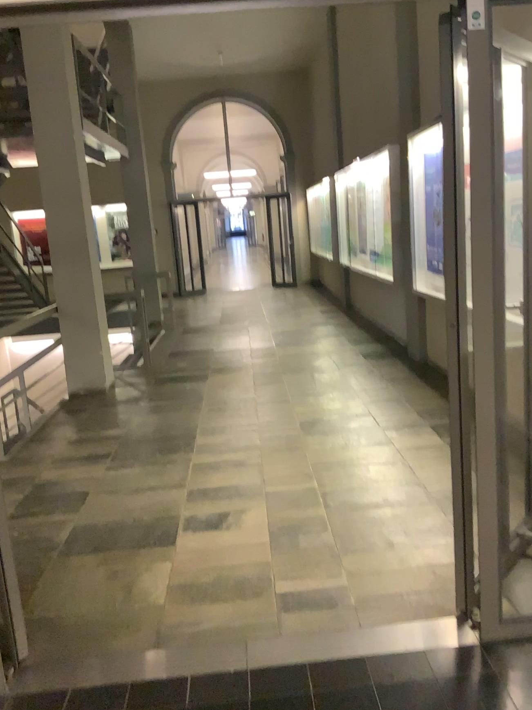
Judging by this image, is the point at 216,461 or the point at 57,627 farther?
the point at 216,461

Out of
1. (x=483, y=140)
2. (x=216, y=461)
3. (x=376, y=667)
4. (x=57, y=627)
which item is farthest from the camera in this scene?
(x=216, y=461)

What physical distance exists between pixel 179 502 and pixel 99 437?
1.32 meters

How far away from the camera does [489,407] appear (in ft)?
7.27

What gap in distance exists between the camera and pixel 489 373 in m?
2.20

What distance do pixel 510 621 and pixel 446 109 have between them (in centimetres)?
177

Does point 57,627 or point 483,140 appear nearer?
point 483,140

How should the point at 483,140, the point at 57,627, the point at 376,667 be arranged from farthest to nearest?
the point at 57,627 → the point at 376,667 → the point at 483,140

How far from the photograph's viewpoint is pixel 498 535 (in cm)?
227

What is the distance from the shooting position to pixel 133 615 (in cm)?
261

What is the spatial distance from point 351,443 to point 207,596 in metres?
1.83

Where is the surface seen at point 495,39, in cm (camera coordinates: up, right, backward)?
(124, 90, -252)

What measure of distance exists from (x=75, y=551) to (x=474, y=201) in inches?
95.4

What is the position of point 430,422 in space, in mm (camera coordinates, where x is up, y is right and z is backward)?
(-477, 1173, -4642)

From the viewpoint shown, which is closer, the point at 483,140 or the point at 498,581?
the point at 483,140

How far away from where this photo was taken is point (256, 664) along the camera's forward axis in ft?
7.42

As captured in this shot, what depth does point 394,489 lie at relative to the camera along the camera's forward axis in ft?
11.8

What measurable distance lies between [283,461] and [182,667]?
1.90 meters

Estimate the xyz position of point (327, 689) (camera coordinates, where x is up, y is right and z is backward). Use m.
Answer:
(-1.06, 0.19, -2.11)

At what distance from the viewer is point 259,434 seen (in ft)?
14.9

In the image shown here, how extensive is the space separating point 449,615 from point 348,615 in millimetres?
377

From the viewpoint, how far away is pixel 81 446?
4.60 meters

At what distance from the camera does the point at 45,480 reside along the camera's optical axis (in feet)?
13.5
